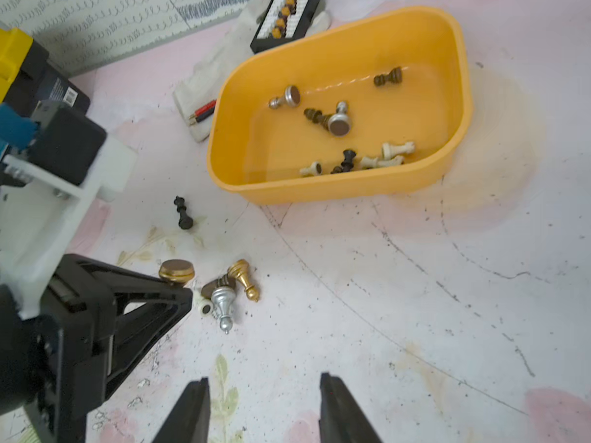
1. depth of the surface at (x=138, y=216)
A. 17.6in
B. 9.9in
A
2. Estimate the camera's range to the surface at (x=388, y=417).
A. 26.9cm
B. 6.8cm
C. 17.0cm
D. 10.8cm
A
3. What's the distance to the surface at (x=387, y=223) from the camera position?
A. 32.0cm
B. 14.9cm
A
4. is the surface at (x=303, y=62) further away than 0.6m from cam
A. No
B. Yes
A
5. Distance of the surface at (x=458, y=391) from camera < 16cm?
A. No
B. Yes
A
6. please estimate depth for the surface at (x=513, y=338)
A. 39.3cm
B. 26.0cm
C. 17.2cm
B
